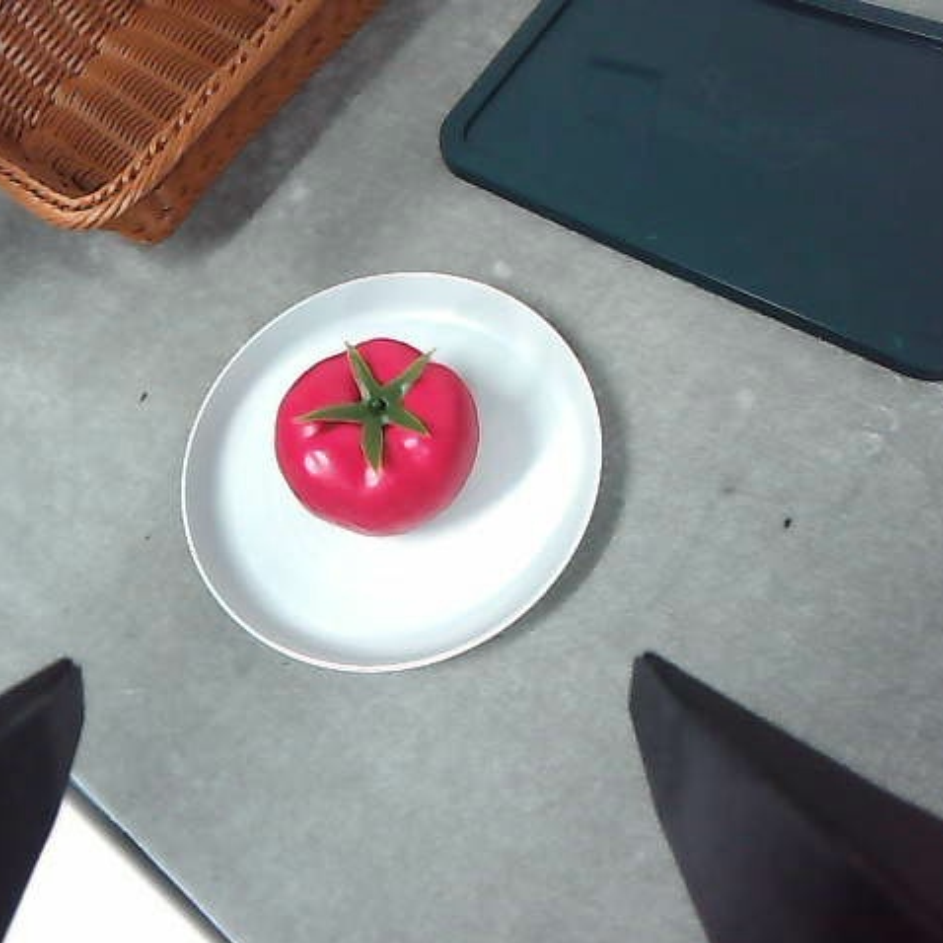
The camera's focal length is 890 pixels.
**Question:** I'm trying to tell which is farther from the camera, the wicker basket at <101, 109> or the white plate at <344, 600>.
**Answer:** The wicker basket, it's more distant.

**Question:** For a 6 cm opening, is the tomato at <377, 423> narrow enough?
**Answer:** no

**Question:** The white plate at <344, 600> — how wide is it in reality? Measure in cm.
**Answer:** Something like 18.4 cm.

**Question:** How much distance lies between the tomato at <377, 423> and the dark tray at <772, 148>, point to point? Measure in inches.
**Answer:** About 9.0 in, straight-line.

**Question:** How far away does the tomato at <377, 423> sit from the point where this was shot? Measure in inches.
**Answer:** Maybe 13.2 in.

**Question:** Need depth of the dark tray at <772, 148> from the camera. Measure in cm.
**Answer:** About 40.2 cm from the camera.

